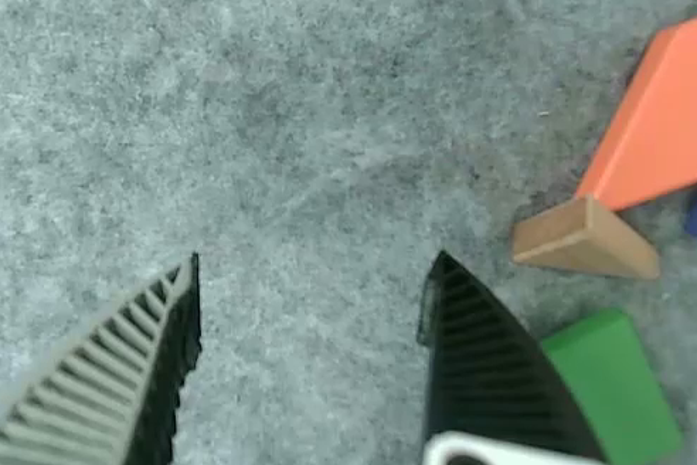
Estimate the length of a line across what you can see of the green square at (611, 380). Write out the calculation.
Physical size: about 3.5 cm
Edges: (580, 321), (654, 461)
Apparent size = sqrt((654 - 580)^2 + (461 - 321)^2) = 158 px
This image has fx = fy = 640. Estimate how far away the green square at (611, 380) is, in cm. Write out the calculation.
Distance from the camera = focal length * physical size / apparent size = 640 * 3.5 / 158 = 14.2 cm
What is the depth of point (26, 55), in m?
0.145
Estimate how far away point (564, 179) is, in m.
0.148
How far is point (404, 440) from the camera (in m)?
0.154
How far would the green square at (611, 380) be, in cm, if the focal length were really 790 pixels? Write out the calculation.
Distance from the camera = focal length * physical size / apparent size = 790 * 3.5 / 158 = 17.5 cm
